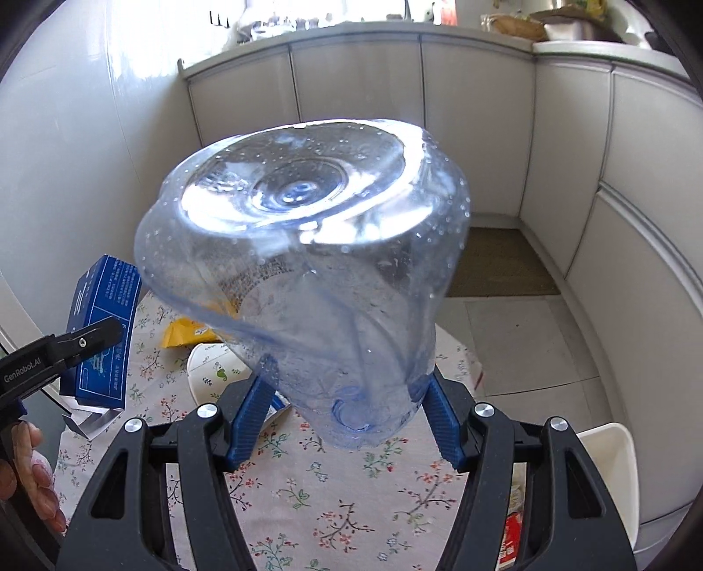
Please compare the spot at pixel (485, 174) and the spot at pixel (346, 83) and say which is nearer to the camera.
spot at pixel (346, 83)
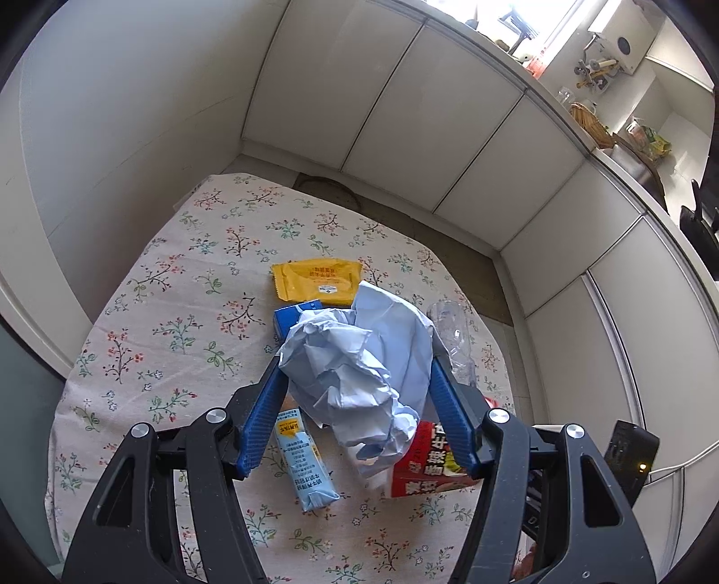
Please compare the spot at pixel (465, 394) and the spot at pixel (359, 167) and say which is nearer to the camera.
spot at pixel (465, 394)
